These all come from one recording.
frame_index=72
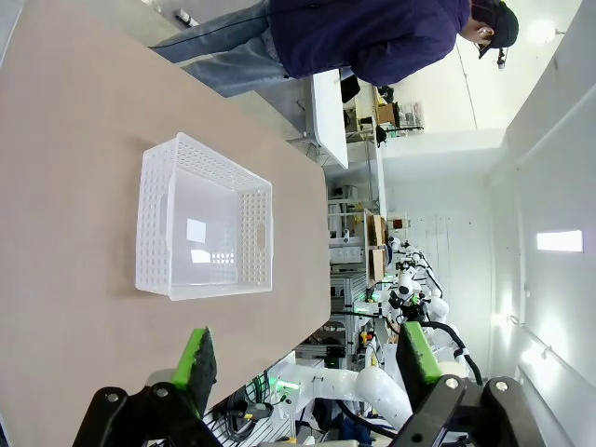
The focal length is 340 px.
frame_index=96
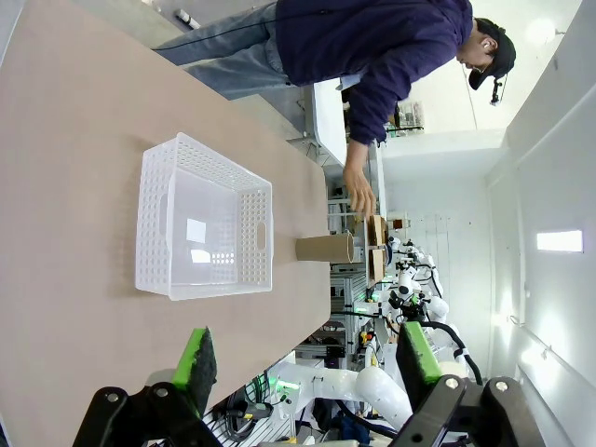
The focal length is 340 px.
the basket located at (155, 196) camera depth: 0.5 metres
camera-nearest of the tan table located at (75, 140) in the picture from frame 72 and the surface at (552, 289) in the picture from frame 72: the tan table located at (75, 140) in the picture from frame 72
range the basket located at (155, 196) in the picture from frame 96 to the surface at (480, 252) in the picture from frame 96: 4.9 metres
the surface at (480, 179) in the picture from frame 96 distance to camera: 4.3 metres
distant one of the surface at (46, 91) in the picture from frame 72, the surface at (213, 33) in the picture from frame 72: the surface at (213, 33) in the picture from frame 72
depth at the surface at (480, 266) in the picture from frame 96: 4.4 metres
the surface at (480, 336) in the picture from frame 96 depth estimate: 4.4 metres
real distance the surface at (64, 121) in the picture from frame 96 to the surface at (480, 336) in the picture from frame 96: 5.4 metres
